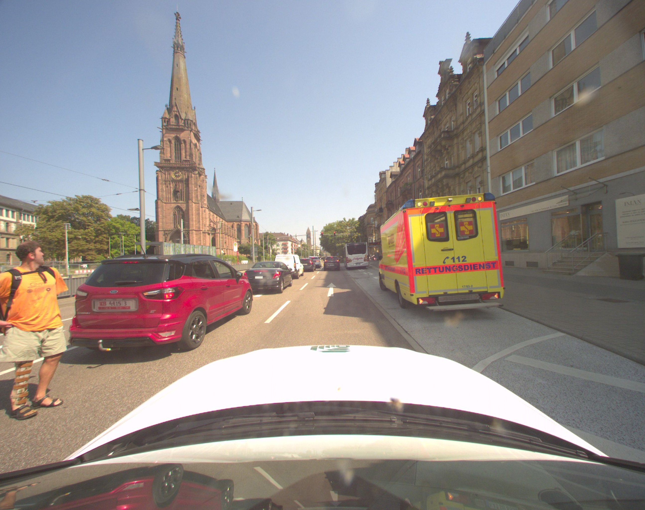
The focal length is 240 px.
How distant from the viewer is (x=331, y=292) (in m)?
10.4

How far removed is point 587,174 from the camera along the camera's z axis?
40.5 feet

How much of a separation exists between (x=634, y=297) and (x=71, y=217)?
9194cm

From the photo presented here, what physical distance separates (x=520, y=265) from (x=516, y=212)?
12.3 ft

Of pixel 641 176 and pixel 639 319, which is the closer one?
pixel 639 319

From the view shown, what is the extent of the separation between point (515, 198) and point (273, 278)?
17.8 metres

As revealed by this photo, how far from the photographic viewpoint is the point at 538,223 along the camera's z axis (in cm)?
1533

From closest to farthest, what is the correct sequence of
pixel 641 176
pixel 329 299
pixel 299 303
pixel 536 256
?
pixel 299 303
pixel 329 299
pixel 641 176
pixel 536 256

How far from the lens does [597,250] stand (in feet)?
37.9

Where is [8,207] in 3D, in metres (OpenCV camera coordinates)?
(-91.68, -13.17, 69.46)

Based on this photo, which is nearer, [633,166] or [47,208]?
[633,166]

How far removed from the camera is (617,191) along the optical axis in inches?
435

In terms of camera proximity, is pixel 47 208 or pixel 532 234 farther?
pixel 47 208

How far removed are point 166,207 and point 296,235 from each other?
189 ft

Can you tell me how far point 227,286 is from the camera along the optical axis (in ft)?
17.9

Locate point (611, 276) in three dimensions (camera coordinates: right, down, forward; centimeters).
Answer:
(1239, 99, 1051)

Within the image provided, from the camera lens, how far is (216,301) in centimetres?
485

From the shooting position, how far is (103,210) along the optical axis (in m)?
61.4

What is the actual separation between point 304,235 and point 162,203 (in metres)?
59.6

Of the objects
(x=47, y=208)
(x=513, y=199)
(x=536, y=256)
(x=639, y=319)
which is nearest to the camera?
(x=639, y=319)

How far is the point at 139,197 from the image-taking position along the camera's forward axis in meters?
14.4

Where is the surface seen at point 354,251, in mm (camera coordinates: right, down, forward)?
(3039, -199, 27052)

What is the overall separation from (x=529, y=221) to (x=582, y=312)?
13.9 meters
